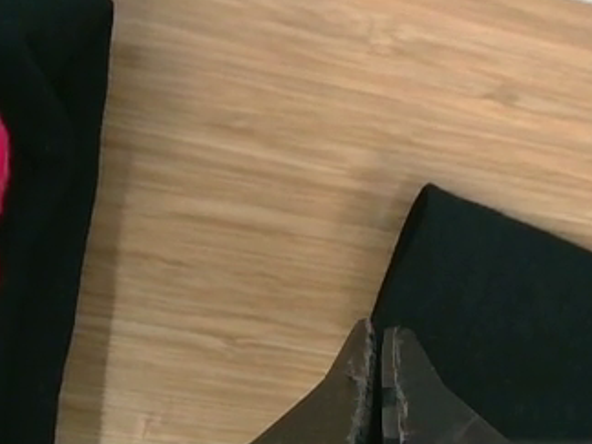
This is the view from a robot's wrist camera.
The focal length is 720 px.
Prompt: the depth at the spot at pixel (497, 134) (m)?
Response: 0.190 meters.

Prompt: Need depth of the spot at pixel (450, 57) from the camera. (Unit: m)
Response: 0.190 meters.

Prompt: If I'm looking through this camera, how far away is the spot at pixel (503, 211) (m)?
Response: 0.189 meters.

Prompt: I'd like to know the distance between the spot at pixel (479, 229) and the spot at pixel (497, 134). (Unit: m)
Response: 0.026 meters.

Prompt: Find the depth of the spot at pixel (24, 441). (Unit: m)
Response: 0.166 meters.

